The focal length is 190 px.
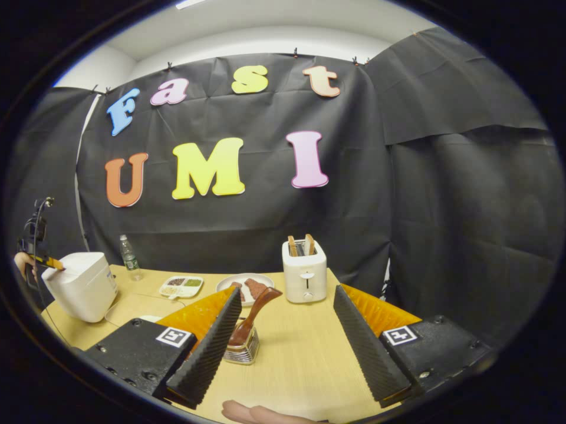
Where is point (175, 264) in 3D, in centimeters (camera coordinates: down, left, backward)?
(29.4, 53.5, -79.0)

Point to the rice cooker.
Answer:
[82,286]

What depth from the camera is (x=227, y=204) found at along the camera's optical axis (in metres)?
0.832

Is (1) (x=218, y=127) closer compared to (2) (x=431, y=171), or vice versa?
(2) (x=431, y=171)

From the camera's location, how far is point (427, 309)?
1.887 feet

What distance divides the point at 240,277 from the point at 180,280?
26.1 centimetres

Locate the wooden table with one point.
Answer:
(295, 365)

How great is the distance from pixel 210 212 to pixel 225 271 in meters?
0.330

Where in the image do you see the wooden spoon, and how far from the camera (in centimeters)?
(254, 314), 32.3 centimeters

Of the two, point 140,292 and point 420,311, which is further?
point 420,311

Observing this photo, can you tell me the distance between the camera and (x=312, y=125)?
0.847m

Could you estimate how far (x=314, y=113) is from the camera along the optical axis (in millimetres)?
851

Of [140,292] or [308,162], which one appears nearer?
[140,292]

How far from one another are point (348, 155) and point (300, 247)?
0.586 m

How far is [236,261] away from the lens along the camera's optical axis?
0.847 meters

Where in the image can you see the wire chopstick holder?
(241, 351)

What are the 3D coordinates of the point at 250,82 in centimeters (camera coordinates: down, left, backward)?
(-83.8, 18.4, -81.4)

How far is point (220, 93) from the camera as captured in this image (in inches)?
31.53

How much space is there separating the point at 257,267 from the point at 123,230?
2.454ft

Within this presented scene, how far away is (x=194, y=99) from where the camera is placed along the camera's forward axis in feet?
2.554

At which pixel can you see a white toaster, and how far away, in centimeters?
(305, 278), 49.1 centimeters

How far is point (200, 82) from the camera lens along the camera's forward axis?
770 millimetres
